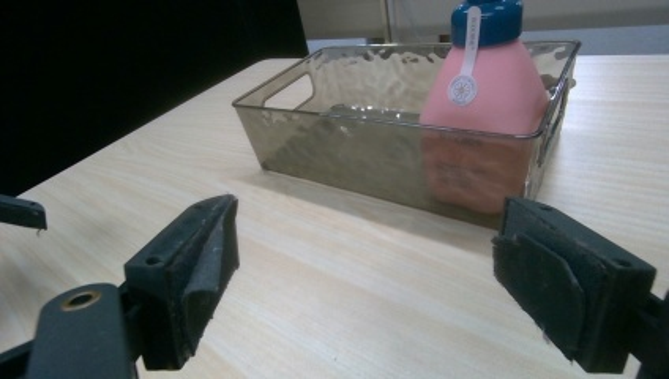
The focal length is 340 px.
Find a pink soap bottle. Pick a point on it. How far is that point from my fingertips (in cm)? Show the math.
Where the fingertips would meet: pixel (361, 215), depth ≈ 11.2 cm
Pink soap bottle: pixel (488, 97), depth ≈ 19.3 cm
Forward = object depth - fingertip depth = 19.3 - 11.2 = 8.1 cm
Right of the fingertips ≈ 7.9 cm
Down from the fingertips ≈ -6.1 cm
Total distance = sqrt(forward^2 + right^2 + down^2) = sqrt(8.1^2 + 7.9^2 + (-6.1)^2) = 12.9 cm
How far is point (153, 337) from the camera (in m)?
0.07
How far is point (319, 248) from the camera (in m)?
0.26
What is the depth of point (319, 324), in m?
0.21
